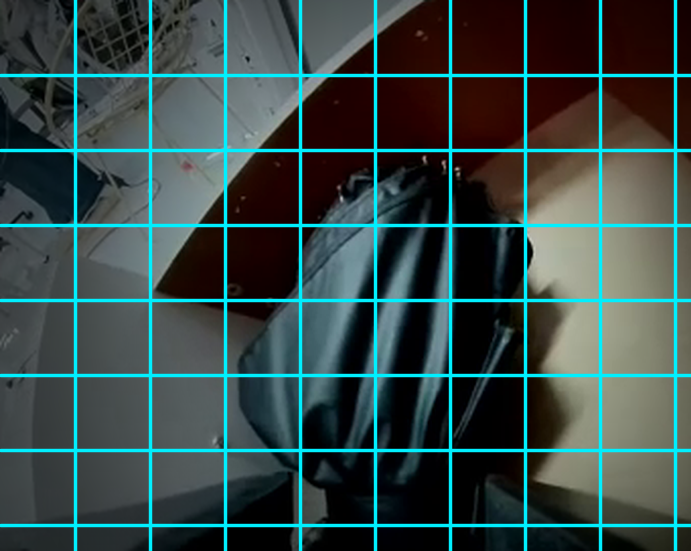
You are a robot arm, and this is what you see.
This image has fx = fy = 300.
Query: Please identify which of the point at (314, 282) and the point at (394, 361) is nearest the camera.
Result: the point at (394, 361)
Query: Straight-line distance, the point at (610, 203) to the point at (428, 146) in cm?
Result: 9.2 centimeters
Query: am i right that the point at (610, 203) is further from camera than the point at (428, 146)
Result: nope
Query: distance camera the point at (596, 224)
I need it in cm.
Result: 11.4 centimeters
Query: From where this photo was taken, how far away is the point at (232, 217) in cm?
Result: 15.0 centimeters
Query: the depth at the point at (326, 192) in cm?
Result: 15.4 centimeters
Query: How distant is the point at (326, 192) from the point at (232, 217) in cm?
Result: 4.8 centimeters
